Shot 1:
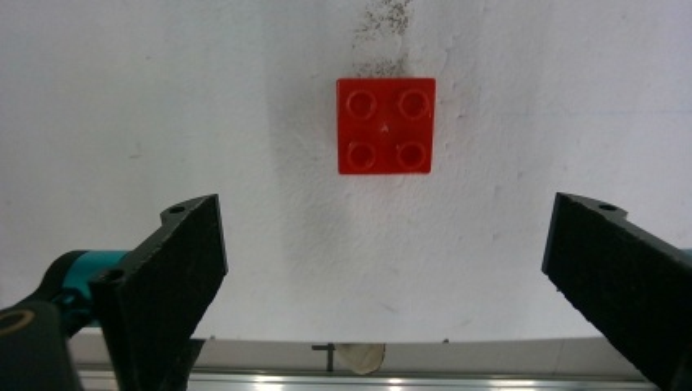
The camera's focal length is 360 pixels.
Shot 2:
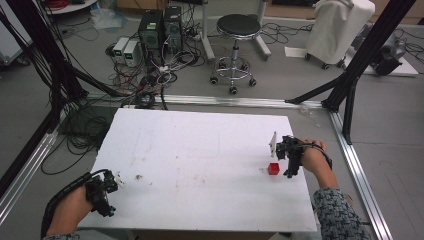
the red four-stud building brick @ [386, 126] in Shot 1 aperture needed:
3 centimeters
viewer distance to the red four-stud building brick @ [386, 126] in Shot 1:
12 centimeters
